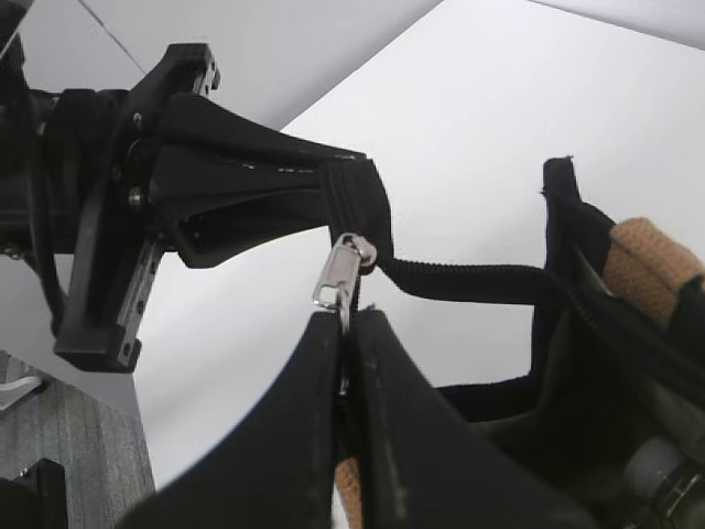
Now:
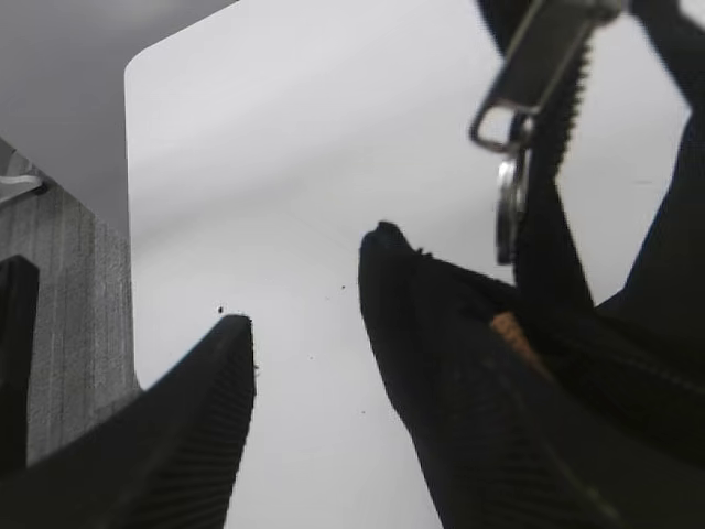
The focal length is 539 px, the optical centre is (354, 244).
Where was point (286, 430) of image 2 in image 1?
out of view
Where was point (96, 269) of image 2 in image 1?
[107, 454]
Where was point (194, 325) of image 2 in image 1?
hidden
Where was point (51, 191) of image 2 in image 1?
[50, 387]
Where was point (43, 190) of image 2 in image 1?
[43, 388]
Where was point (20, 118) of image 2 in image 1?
[22, 325]
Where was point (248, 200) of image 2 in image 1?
[246, 350]
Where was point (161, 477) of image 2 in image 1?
on the gripper
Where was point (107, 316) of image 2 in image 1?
[126, 501]
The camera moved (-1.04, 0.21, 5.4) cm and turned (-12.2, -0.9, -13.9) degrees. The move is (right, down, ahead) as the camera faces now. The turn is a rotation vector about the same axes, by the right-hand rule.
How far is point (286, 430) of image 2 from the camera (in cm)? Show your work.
In image 1: out of view, so can't triangulate
Depth ≈ 31.5 cm
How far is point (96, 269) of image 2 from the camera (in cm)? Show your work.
In image 1: (107, 454)
Lens distortion: small
With the camera's turn undone = (107, 454) rotated by (12.2, 0.9, 13.9) degrees = (101, 271)
Shift in x = 101 − 96 = 5 px, too small to triangulate
Depth ≈ 151.0 cm
